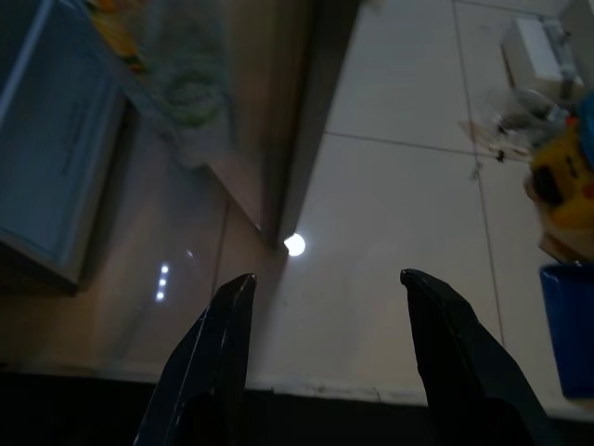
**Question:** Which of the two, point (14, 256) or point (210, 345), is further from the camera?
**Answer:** Point (14, 256).

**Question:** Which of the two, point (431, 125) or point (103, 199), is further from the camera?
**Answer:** Point (431, 125).

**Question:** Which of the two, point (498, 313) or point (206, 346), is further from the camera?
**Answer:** Point (498, 313).

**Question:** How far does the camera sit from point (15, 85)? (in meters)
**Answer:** 0.439 m.

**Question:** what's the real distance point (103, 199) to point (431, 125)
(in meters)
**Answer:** 0.715 m.

